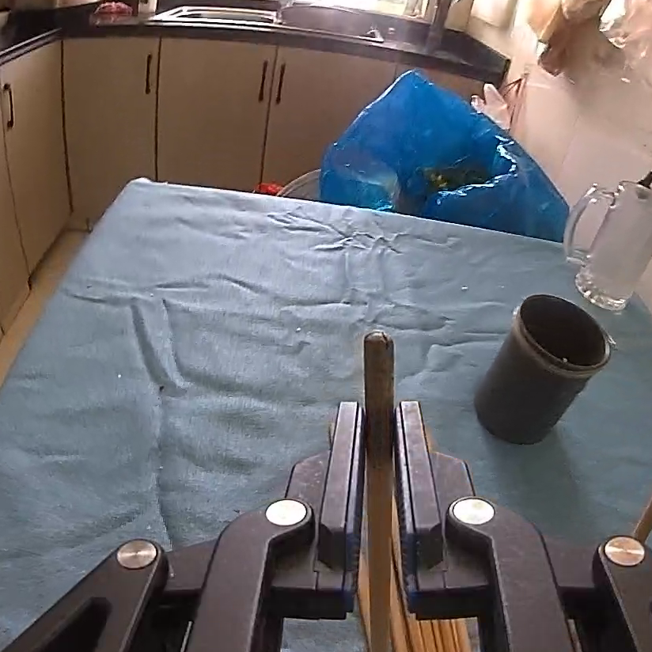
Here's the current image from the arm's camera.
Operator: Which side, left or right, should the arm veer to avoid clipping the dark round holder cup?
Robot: Left
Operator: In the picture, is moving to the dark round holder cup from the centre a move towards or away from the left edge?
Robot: Away from
